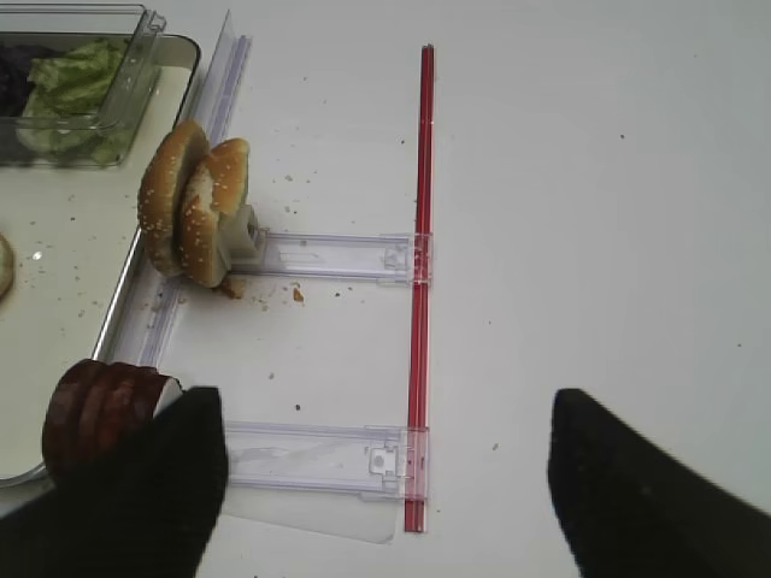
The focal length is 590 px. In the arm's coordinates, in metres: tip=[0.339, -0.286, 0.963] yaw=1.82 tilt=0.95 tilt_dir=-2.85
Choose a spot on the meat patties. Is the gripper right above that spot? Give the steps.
Meat patties: pixel (103, 416)
Going straight down, the gripper lands at: (406, 564)
Gap right in the image ≈ -0.137 m
Gap up in the image ≈ 0.054 m
Image right, in the arm's axes = (cos(yaw), sin(yaw)) = (cos(1.82), sin(1.82)) = (-0.247, 0.969)
Image up, in the arm's axes = (-sin(yaw), cos(yaw)) = (-0.969, -0.247)
Move = gap right * image right + gap up * image up = -0.137 * (-0.247, 0.969) + 0.054 * (-0.969, -0.247) = (-0.018, -0.146) m
Target = tip + move = (0.339, -0.286) + (-0.018, -0.146) = (0.321, -0.432) m
Distance to move = sqrt((-0.018)^2 + (-0.146)^2) = 0.147 m
Lined up (within 0.02 m)? 0.147 >= 0.02, so no
